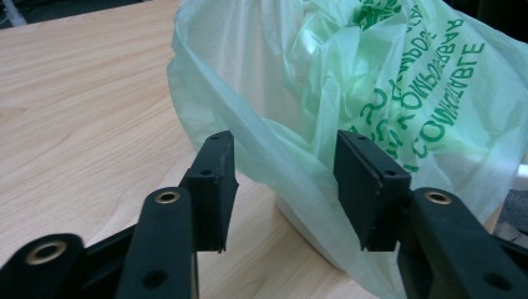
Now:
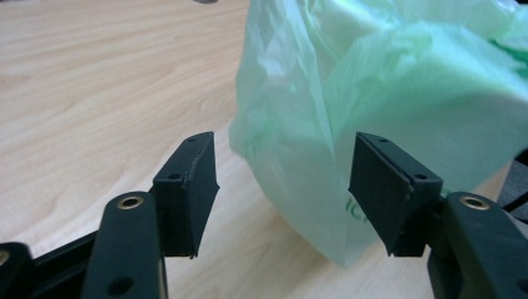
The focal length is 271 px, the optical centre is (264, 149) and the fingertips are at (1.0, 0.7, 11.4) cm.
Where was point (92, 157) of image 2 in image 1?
[88, 192]
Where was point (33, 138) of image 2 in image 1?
[29, 174]
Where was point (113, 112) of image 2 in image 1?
[109, 142]
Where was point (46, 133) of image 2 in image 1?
[43, 168]
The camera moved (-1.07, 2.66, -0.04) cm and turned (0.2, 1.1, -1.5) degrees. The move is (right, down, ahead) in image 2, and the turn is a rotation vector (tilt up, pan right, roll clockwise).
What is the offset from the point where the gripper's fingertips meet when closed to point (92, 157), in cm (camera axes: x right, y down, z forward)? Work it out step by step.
Same point in image 1: (88, 192)
Lens distortion: small
Without the rotation = (88, 192) rotated by (-0.2, -1.1, 1.5) degrees = (79, 189)
Parallax in y = 189 - 157 = 32 px
Pixels from centre = 189 - 149 = 40 px
Depth = (focal length * move down - pixels from centre * move ahead) / parallax = (271 * 2.66 - 40 * (-0.04)) / 32 = (720.86 - (-1.6)) / 32 = 722.46 / 32 = 22.6 cm
Right of the camera = (x - centre x) * depth / focal length = (92 - 264) * 22.6 / 271 = -14.3 cm
Down from the camera = (y - centre y) * depth / focal length = (157 - 149) * 22.6 / 271 = 0.7 cm
From the fingertips = (right, down, depth) - fingertips = (-14.3, 0.7, 22.6) - (1.0, 0.7, 11.4) = (-15.3, 0.0, 11.2) cm
Is that point where the fingertips would close? no
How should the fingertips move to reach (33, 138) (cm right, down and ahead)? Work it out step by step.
Same point in image 1: (29, 174)
Lens distortion: small
Without the rotation = (29, 174) rotated by (-0.2, -1.1, 1.5) degrees = (19, 169)
Parallax in y = 169 - 138 = 31 px
Pixels from centre = 169 - 149 = 20 px
Depth = (focal length * move down - pixels from centre * move ahead) / parallax = (271 * 2.66 - 20 * (-0.04)) / 31 = (720.86 - (-0.8)) / 31 = 721.66 / 31 = 23.3 cm
Right of the camera ~ -20.1 cm
Down from the camera ~ -1.0 cm
From the fingertips = (right, down, depth) - fingertips = (-20.1, -1.0, 23.3) - (1.0, 0.7, 11.4) = (-21.1, -1.7, 11.9) cm
Is that point where the fingertips would close? no
